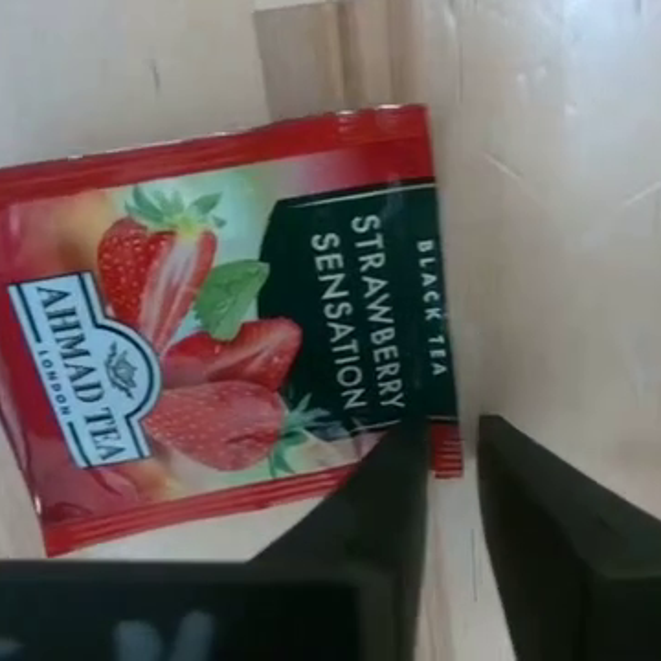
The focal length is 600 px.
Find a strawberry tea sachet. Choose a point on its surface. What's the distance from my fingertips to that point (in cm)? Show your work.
Where the fingertips would meet: pixel (451, 436), depth ≈ 10.9 cm
Strawberry tea sachet: pixel (193, 283), depth ≈ 8.3 cm
Ahead = object depth − fingertip depth = 8.3 − 10.9 = -2.6 cm
Right of the fingertips ≈ -3.8 cm
Down from the fingertips ≈ -2.6 cm
Total distance = √(ahead² + right² + down²) = √((-2.6)² + (-3.8)² + (-2.6)²) = 5.3 cm
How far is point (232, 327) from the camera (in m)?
0.086
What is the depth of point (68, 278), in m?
0.082
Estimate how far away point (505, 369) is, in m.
0.099
